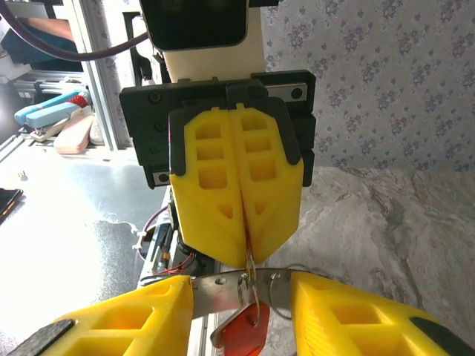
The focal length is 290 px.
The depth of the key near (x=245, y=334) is 109 mm.
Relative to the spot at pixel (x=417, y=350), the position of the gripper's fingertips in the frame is higher.
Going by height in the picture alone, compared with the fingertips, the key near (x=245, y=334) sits lower.
